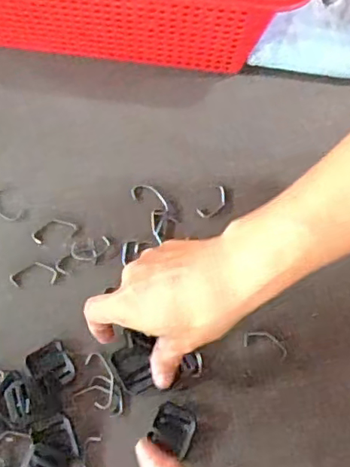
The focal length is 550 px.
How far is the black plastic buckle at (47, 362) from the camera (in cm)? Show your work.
Endpoints: (44, 345), (65, 385)
Actual span ≈ 3.4 cm
Apparent span = √((65 − 44)² + (385 − 345)²) = 45 px
Distance from the camera = focal length × actual span / apparent span = 550 × 3.4 / 45 = 41.6 cm
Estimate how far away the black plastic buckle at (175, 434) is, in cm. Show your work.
Endpoints: (184, 406), (164, 451)
Actual span ≈ 3.5 cm
Apparent span = √((184 − 164)² + (451 − 406)²) = 49 px
Distance from the camera = focal length × actual span / apparent span = 550 × 3.5 / 49 = 39.3 cm
